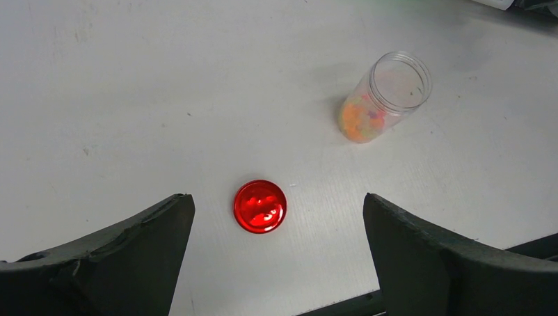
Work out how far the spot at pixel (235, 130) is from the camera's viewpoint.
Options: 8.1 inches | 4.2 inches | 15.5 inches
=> 15.5 inches
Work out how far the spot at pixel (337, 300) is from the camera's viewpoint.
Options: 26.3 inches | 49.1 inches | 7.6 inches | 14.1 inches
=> 14.1 inches
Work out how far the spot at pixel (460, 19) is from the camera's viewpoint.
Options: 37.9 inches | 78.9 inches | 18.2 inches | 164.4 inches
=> 18.2 inches
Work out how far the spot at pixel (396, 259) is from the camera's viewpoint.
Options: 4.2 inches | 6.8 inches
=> 4.2 inches
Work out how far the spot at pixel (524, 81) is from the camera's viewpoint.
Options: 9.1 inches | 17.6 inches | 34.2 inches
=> 17.6 inches
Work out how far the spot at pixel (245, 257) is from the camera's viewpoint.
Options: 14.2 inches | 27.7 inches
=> 14.2 inches
